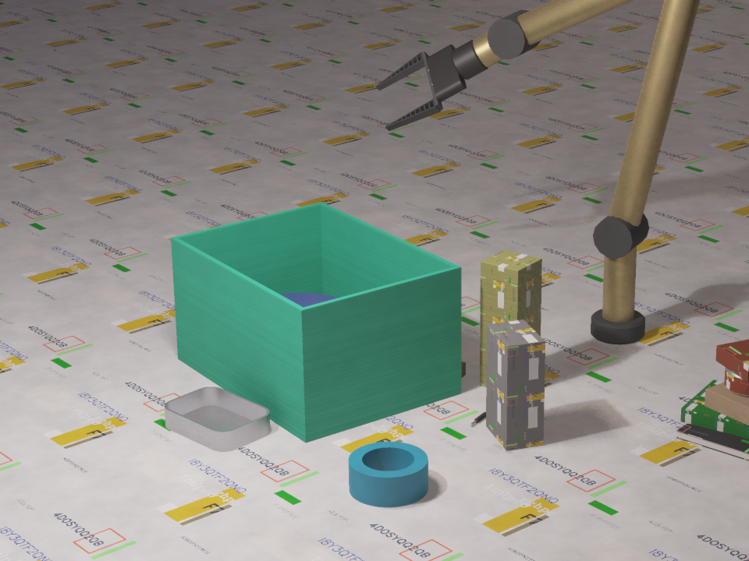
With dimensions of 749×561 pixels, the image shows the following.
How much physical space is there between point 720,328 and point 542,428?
0.570m

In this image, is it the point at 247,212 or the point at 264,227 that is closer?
the point at 264,227

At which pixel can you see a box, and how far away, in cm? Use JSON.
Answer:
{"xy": [515, 384], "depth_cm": 275.3}

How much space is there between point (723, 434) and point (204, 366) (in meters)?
0.855

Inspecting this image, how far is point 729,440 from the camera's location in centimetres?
278.2

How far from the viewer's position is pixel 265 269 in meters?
3.173

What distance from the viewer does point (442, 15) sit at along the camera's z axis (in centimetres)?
547.2

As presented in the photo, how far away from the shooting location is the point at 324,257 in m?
3.228

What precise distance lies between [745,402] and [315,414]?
25.65 inches

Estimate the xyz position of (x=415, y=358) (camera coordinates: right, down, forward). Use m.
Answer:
(0.065, 0.122, 2.904)

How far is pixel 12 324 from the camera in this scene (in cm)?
328.8

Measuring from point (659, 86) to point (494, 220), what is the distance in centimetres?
83.5

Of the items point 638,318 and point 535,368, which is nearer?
point 535,368

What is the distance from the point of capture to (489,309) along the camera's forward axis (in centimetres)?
295.3

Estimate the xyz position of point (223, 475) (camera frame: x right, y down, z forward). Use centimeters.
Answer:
(-22.4, 28.9, 272.9)

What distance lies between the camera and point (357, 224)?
10.217 ft

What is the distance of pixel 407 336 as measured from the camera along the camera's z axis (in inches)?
113.44

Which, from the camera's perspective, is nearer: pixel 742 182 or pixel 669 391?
pixel 669 391
